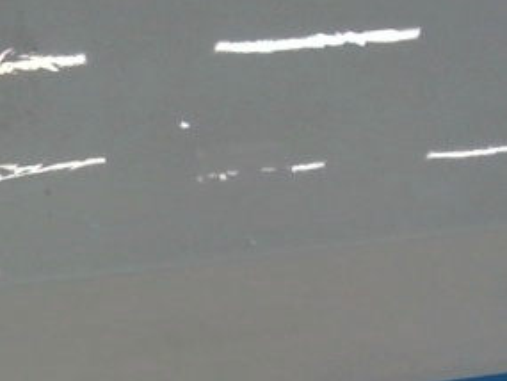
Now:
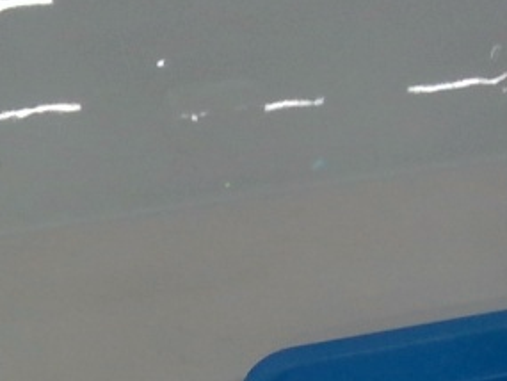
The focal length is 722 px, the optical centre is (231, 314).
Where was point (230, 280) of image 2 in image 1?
[268, 331]
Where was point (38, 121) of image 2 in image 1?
[85, 174]
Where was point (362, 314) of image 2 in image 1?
[397, 368]
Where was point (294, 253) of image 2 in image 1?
[330, 307]
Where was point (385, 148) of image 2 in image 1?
[418, 210]
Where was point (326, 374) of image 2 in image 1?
out of view
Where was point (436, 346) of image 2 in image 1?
out of view
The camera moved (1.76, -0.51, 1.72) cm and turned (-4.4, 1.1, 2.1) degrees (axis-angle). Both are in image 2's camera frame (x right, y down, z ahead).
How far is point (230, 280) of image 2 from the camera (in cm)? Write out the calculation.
In image 1: (268, 331)
Lens distortion: small
Without the rotation = (268, 331) rotated by (4.4, -1.1, -2.1) degrees = (254, 274)
Parallax in x = 254 - 230 = 24 px
Pixels from centre = 254 - 231 = 23 px
Depth = (focal length * move right - pixels from centre * move ahead) / parallax = (722 * 1.76 - 23 * 1.72) / 24 = (1270.72 - 39.56) / 24 = 1231.16 / 24 = 51.3 cm
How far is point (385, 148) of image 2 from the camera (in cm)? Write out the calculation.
In image 1: (418, 210)
Lens distortion: small
Without the rotation = (418, 210) rotated by (4.4, -1.1, -2.1) degrees = (401, 147)
Parallax in x = 401 - 385 = 16 px
Pixels from centre = 401 - 231 = 170 px
Depth = (focal length * move right - pixels from centre * move ahead) / parallax = (722 * 1.76 - 170 * 1.72) / 16 = (1270.72 - 292.4) / 16 = 978.32 / 16 = 61.1 cm
